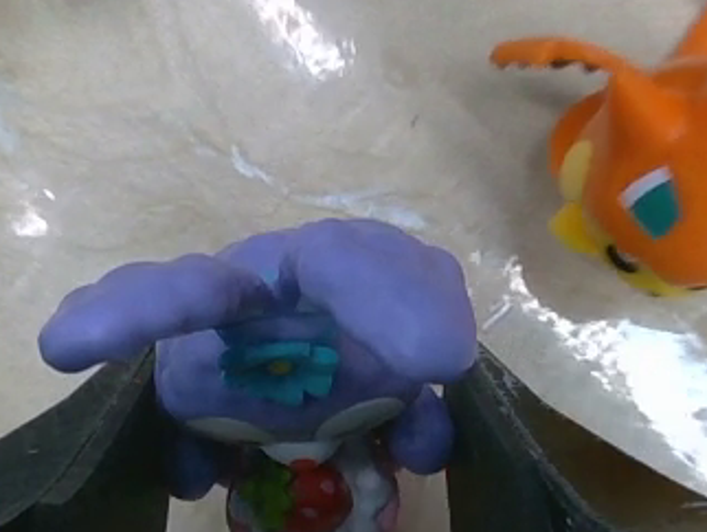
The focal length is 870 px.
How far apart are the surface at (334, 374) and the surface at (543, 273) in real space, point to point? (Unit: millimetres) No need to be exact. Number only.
87
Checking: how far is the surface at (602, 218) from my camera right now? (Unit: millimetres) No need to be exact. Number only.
135
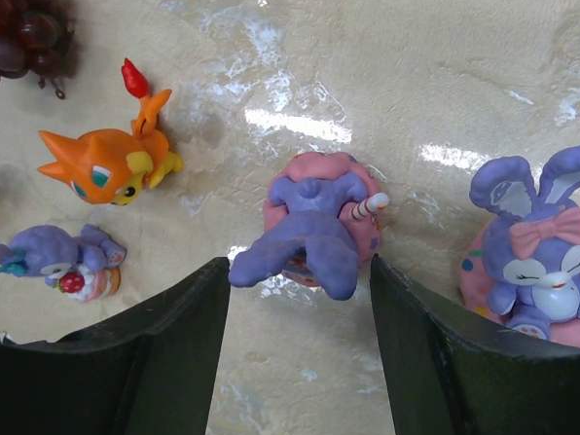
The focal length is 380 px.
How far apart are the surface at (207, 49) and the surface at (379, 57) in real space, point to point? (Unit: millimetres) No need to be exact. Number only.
101
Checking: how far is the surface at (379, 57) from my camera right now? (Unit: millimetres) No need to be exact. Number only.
185
